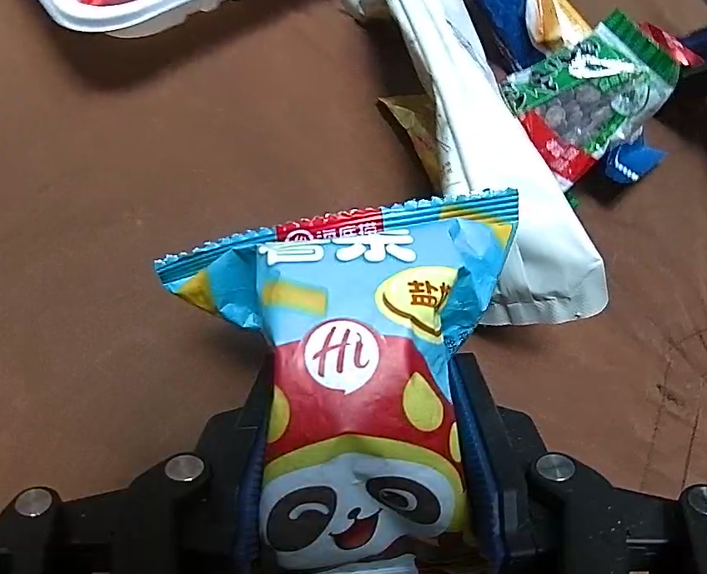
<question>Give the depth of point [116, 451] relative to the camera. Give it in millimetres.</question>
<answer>146 millimetres or so.</answer>
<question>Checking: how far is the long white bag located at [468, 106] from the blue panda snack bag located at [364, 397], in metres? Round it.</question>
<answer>About 0.12 metres apart.</answer>
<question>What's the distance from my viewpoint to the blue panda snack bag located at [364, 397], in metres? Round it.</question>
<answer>I'd estimate 0.09 metres.</answer>
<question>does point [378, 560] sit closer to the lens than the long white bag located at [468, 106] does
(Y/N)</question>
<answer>Y</answer>
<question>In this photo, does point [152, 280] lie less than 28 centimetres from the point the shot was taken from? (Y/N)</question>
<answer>Y</answer>
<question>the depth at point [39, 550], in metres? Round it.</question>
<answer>Somewhere near 0.06 metres.</answer>
